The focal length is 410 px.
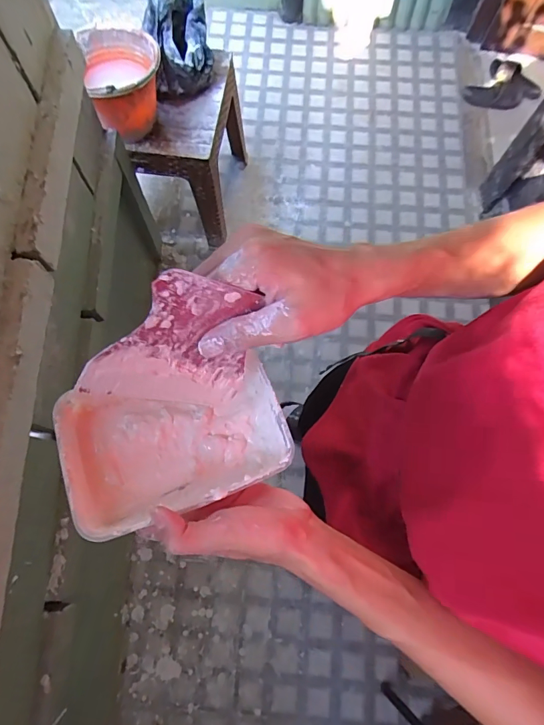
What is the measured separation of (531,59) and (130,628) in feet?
8.94

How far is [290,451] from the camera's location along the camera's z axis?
0.33 metres

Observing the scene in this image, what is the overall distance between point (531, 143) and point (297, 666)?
5.938 ft

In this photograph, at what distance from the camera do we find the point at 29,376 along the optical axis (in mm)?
642

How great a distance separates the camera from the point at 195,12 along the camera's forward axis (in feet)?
3.67

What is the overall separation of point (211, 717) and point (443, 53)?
2.73 meters

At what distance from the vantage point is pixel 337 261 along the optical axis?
27.7 centimetres

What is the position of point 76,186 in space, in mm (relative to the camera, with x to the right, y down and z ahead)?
(-443, -397, 914)

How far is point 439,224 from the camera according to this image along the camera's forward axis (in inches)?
67.03

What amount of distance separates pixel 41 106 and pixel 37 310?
38.3 centimetres

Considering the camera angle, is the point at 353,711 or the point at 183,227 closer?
the point at 353,711

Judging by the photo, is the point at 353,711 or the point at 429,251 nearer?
the point at 429,251

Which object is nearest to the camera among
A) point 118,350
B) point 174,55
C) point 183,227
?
point 118,350

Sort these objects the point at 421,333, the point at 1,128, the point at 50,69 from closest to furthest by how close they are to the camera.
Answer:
the point at 421,333 → the point at 1,128 → the point at 50,69

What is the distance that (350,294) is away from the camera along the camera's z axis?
0.904ft

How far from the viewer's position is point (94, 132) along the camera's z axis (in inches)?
39.12

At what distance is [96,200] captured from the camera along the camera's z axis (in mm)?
990

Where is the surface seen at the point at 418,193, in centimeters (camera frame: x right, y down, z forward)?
(60.5, -70.2, 174.2)

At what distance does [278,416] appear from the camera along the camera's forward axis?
0.34 meters

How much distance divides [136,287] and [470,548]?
4.479 feet

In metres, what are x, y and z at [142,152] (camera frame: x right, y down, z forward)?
(-0.369, -0.599, 1.160)

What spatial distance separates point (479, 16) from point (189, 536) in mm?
2427
